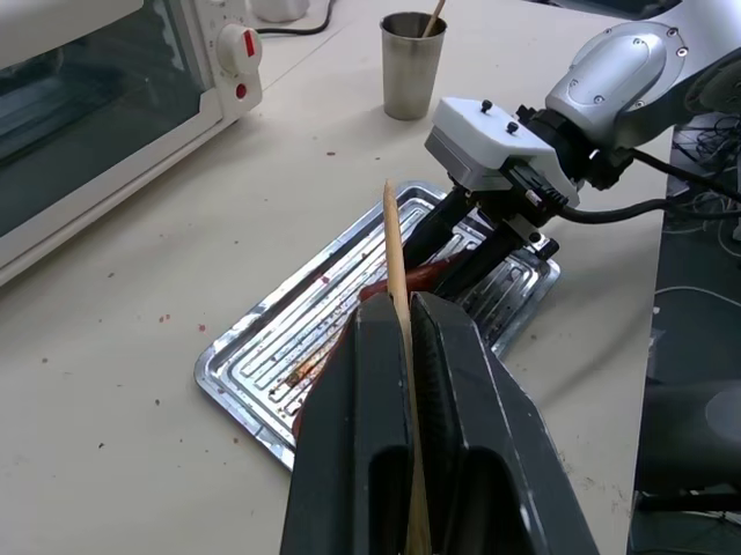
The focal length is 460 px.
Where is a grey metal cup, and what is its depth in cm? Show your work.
Pixel: (410, 57)
Edge pixels: (383, 65), (437, 65)
Size in the image = 437 − 383 = 54 px
Actual size ≈ 5.3 cm
Depth = focal length × actual size ÷ size in the image = 460 × 5.3 ÷ 54 = 45.1 cm
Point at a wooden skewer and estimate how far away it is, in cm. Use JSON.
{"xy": [418, 531], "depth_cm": 6.8}
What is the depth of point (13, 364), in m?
0.29
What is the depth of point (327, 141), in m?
0.45
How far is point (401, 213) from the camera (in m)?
0.38
